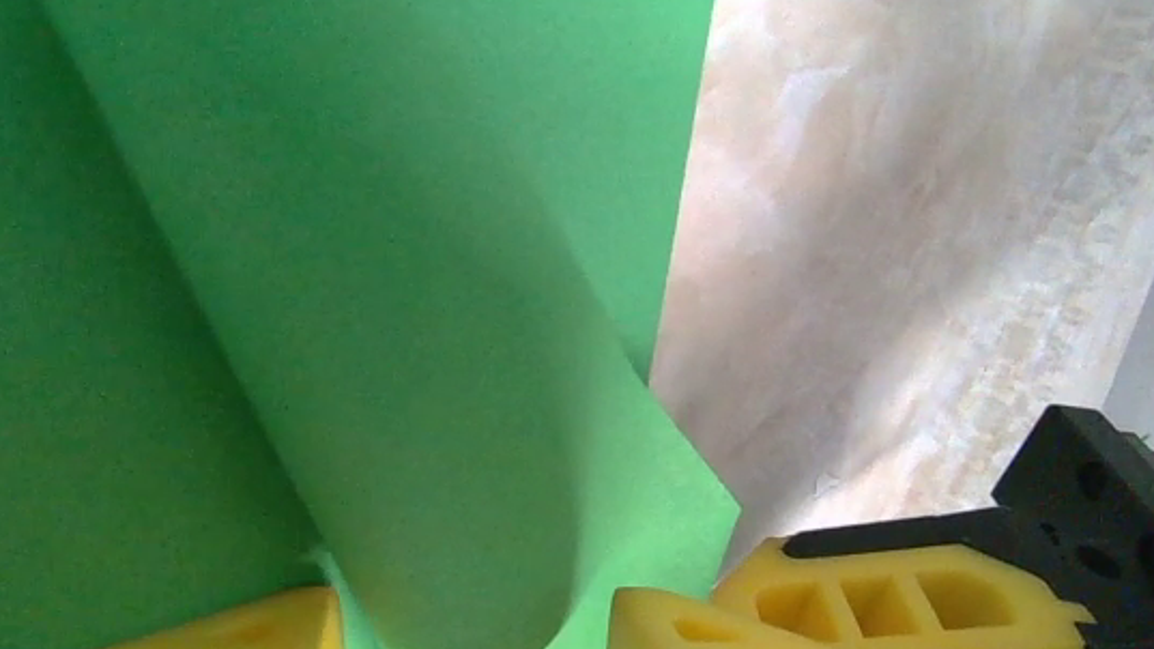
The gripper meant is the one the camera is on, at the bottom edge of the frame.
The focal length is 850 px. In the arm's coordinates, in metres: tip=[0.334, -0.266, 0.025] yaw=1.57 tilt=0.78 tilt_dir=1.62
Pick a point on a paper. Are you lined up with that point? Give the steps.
Paper: pixel (5, 334)
Where the gripper would land if lowered vertically: (470, 627)
Gap right in the picture ≈ -0.037 m
Gap up in the picture ≈ 0.044 m
Picture right, in the arm's axes = (cos(yaw), sin(yaw)) = (cos(1.57), sin(1.57)) = (0.001, 1.000)
Picture up, in the arm's axes = (-sin(yaw), cos(yaw)) = (-1.000, 0.001)
Move = gap right · picture right + gap up · picture up = -0.037 · (0.001, 1.000) + 0.044 · (-1.000, 0.001) = (-0.044, -0.037) m
Target = tip + move = (0.334, -0.266) + (-0.044, -0.037) = (0.290, -0.303) m
Distance to move = √((-0.044)² + (-0.037)²) = 0.057 m
Lined up (within 0.02 m)? 0.057 ≥ 0.02, so no
